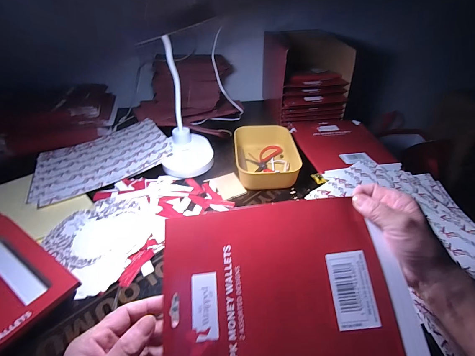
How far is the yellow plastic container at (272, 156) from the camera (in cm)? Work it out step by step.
Edge pixels: (235, 159), (301, 159)
Physical span ≈ 15.9 cm
Span in the image = 301 − 235 = 66 px
Focal length ≈ 260 px
Depth = focal length × physical span / span in the image = 260 × 15.9 / 66 = 62.6 cm
